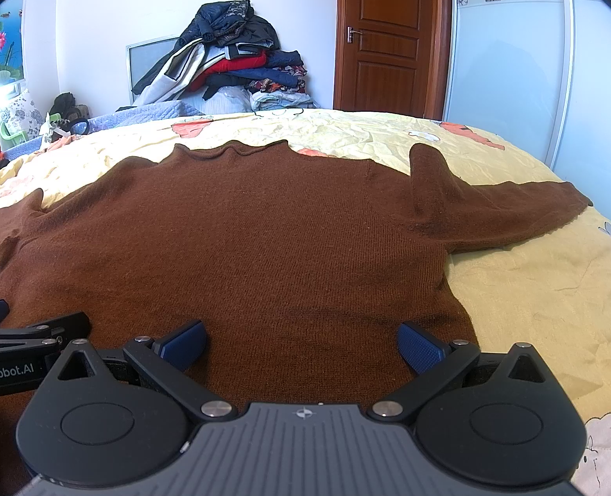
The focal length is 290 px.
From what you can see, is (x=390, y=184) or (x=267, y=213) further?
(x=390, y=184)

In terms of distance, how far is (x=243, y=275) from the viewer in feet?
0.572

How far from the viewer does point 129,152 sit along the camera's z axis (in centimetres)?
40.2

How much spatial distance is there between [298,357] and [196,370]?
0.049 metres

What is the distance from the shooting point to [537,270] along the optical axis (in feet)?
0.601

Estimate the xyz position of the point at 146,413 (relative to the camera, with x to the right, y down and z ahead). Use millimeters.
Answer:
(-34, 35, 48)

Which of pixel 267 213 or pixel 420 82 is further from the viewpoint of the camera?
pixel 420 82

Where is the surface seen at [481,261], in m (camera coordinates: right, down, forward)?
(0.134, 0.009, 0.193)

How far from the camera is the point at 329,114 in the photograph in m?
0.562

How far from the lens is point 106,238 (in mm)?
203

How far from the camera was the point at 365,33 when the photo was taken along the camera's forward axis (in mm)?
1801

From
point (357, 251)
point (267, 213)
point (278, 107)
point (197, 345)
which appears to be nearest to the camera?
point (197, 345)

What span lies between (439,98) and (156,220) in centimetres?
144.0

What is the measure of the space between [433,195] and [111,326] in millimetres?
243

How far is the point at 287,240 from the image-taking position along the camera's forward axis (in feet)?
0.662

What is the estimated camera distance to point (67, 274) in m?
0.166

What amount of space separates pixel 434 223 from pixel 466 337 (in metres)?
0.094
